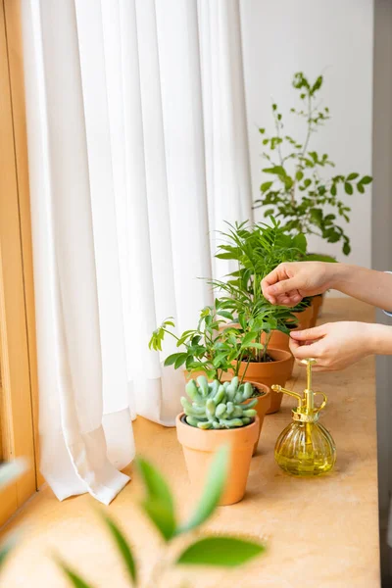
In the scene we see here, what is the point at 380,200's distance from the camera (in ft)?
10.4

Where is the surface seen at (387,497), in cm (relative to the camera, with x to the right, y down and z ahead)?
(91, 97, 312)

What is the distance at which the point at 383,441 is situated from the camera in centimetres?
330

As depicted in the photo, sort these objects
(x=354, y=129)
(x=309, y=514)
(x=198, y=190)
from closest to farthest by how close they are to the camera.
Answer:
(x=309, y=514), (x=198, y=190), (x=354, y=129)

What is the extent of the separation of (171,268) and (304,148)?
1.56m

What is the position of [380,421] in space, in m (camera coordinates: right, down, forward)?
(0.93, 0.64, 3.30)

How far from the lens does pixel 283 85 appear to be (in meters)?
3.01

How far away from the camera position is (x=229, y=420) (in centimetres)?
105

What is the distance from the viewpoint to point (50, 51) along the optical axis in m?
1.03

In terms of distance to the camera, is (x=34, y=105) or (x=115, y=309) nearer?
(x=34, y=105)

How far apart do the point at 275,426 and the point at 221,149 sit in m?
1.21

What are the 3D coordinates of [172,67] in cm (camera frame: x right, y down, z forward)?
(-6, -59, 170)

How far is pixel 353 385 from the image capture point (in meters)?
1.78

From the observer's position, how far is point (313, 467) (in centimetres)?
119

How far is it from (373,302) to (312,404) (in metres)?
0.50

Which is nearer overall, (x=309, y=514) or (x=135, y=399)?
(x=309, y=514)

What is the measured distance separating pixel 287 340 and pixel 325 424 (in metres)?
0.36

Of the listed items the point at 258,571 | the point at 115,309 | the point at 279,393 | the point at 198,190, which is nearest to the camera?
the point at 258,571

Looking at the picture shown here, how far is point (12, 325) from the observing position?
3.51ft

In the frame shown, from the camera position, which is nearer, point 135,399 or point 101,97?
point 101,97

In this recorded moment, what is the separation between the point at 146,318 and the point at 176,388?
0.74 ft

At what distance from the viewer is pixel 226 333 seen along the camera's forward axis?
4.14ft

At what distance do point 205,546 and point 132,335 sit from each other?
123 centimetres
